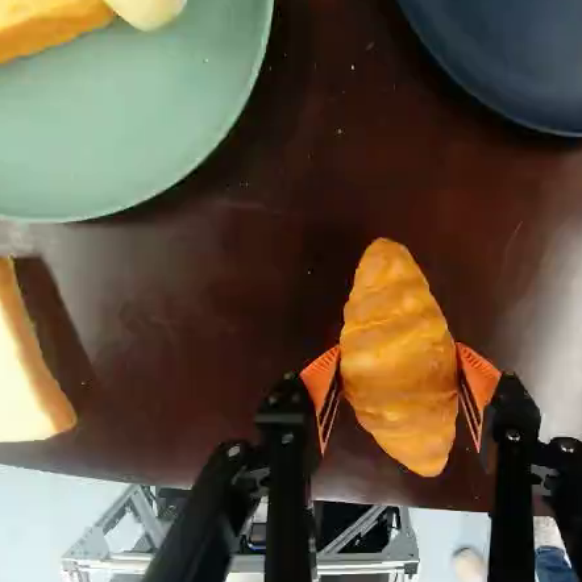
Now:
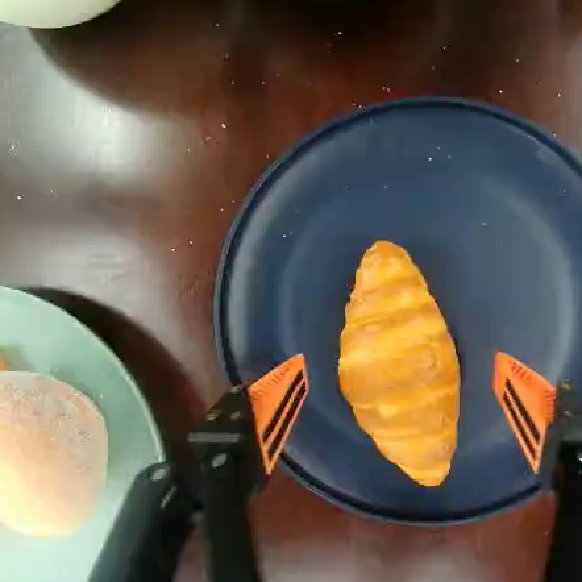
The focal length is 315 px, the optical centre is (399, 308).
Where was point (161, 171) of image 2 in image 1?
out of view
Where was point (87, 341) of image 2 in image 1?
out of view
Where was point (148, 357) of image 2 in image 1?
out of view
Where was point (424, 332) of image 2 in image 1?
moved
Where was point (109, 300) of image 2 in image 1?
out of view
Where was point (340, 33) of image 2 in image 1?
out of view
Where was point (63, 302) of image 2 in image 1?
out of view
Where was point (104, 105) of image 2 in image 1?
out of view
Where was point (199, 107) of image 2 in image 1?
out of view
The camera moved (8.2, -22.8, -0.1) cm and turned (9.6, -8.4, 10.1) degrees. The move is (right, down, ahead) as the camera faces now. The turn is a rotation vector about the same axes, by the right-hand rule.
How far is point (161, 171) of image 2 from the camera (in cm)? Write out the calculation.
Match in image 1: out of view, so can't triangulate
Depth ≈ 20.5 cm
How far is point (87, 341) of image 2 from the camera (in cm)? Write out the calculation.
Match in image 1: out of view, so can't triangulate
Depth ≈ 19.6 cm
